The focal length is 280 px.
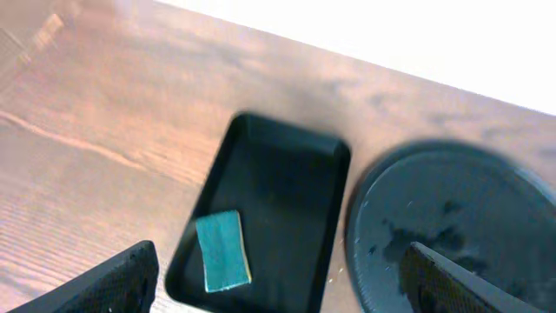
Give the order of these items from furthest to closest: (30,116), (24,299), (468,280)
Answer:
(30,116), (24,299), (468,280)

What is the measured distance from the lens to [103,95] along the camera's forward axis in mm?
477

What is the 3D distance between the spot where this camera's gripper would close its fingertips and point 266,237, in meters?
0.313

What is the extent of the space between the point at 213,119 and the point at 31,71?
33.3 cm

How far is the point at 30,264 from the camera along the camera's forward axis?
1.188 feet

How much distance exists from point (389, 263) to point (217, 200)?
0.260 m

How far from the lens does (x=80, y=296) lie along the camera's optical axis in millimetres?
63

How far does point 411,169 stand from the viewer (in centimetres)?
45.5

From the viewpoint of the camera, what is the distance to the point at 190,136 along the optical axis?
45.5cm

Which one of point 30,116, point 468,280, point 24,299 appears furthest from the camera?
point 30,116

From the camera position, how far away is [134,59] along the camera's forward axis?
0.512 meters

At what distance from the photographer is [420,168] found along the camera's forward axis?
0.457m

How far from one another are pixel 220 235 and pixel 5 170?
34.0 cm

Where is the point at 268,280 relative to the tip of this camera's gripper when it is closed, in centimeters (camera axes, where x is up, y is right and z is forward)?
(-13.0, -1.4, 27.9)

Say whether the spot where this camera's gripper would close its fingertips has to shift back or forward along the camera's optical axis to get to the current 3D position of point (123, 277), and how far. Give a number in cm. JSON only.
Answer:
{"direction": "back", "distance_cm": 2.0}

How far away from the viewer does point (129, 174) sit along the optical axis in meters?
0.421

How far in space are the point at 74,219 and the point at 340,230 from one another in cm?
37.6

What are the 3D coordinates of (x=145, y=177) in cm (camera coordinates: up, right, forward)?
(-3.1, -20.2, 42.1)

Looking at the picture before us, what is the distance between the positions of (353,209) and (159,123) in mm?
336

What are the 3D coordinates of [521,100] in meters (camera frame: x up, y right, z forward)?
(0.107, 0.455, 0.526)

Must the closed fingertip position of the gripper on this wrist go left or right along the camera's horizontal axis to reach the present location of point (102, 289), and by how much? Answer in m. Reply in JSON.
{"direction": "left", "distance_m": 0.042}

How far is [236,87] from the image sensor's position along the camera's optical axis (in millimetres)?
501

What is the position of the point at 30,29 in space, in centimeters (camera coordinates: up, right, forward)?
(22.6, -44.4, 49.7)

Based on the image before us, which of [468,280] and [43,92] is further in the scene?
[43,92]

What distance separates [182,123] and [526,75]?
588 millimetres

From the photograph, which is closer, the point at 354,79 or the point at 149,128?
the point at 149,128

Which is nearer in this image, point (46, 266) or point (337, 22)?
point (46, 266)
